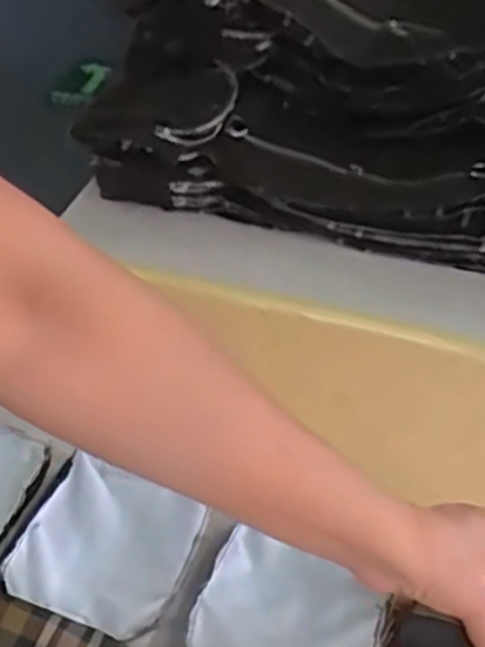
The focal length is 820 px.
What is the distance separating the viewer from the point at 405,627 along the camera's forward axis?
47.0 centimetres

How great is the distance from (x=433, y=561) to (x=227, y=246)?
46.6cm

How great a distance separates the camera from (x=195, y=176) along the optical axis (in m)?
0.780

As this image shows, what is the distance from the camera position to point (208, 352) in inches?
15.04

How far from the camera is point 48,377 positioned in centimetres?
36.1

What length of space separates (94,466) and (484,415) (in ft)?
0.982

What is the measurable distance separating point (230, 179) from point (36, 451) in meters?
0.322

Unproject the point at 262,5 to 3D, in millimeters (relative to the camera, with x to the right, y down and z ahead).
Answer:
(18, -289, 814)

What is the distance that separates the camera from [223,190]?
774 millimetres

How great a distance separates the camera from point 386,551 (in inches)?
16.32

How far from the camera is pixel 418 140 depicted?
0.847m

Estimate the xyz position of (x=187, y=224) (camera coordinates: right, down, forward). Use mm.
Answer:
(-54, -93, 827)

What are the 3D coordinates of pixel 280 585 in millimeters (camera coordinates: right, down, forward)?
(24, 168, 507)

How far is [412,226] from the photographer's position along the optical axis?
74.2 centimetres

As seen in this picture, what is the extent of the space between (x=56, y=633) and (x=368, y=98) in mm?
589

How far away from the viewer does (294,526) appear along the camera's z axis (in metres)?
0.415

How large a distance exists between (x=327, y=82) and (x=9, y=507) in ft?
1.690
